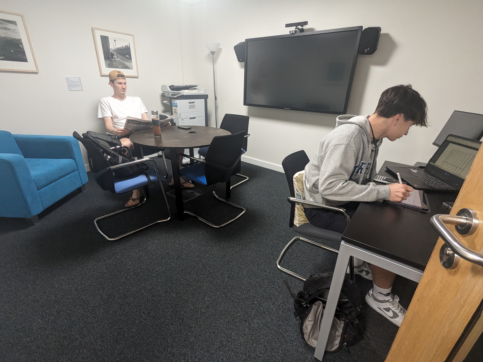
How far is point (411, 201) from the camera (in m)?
1.119
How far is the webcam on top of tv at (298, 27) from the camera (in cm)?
267.8
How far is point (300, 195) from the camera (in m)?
1.429
